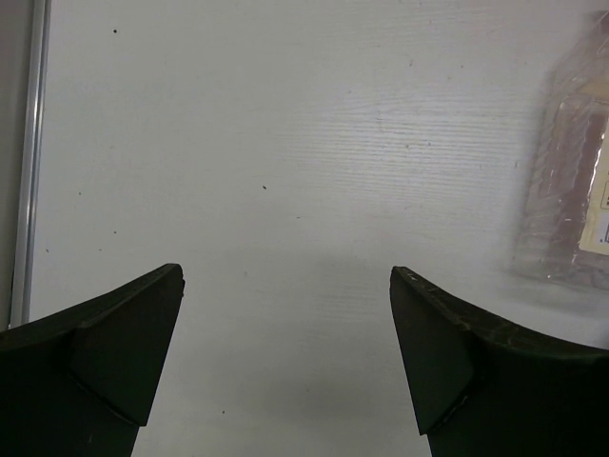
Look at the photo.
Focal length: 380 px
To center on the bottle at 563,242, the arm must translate right.
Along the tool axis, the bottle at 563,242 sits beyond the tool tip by 10 centimeters.
